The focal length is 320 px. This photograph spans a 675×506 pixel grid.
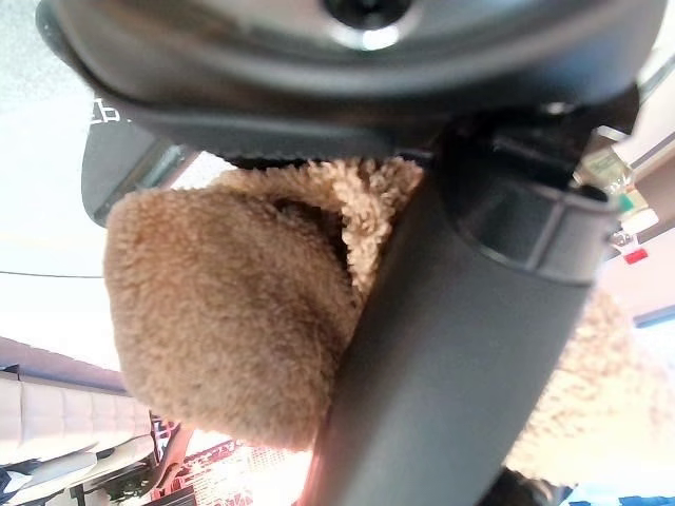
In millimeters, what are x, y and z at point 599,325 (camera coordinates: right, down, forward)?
(55, 13, 72)

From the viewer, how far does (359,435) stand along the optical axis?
0.063 metres

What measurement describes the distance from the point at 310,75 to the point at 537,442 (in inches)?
3.48

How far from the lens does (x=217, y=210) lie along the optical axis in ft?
0.255

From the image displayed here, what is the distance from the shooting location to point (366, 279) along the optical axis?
0.229 feet

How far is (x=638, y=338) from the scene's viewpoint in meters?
0.078

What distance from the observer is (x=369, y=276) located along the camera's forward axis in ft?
0.227

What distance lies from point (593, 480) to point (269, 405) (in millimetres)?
84

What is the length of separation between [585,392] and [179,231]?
100mm

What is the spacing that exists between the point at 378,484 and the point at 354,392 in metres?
0.018

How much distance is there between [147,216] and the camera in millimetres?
77

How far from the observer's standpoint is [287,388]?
0.077m

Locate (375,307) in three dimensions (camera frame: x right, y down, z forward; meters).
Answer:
(0.004, 0.008, 0.062)

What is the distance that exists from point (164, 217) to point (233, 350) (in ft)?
0.118

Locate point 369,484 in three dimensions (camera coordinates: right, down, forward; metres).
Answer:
(0.003, 0.043, 0.063)

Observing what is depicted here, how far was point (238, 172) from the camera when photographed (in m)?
0.078

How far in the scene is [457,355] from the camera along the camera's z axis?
5.5 cm

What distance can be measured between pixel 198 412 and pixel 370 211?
2.44 inches

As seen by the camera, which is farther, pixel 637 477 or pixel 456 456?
pixel 637 477
